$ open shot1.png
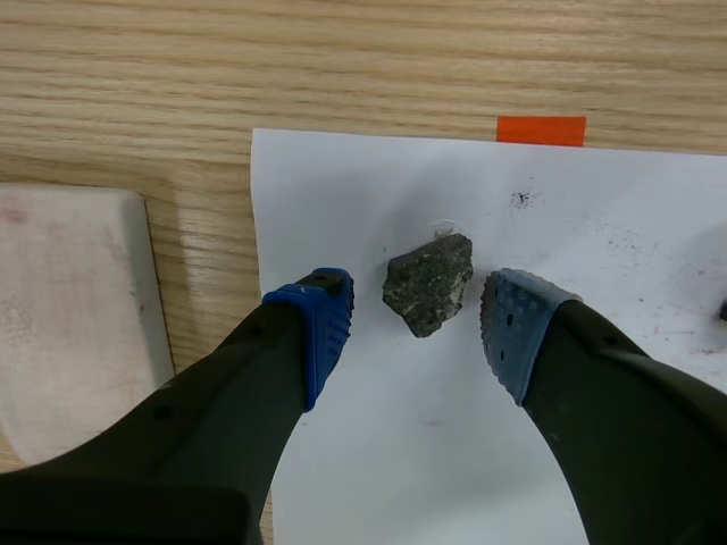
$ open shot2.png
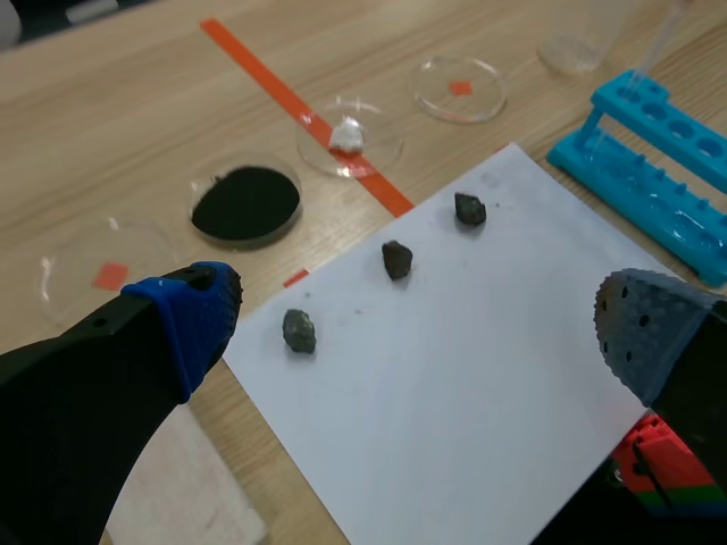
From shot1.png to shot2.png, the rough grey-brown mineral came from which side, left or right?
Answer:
Right.
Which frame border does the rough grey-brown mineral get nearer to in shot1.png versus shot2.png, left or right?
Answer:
Right.
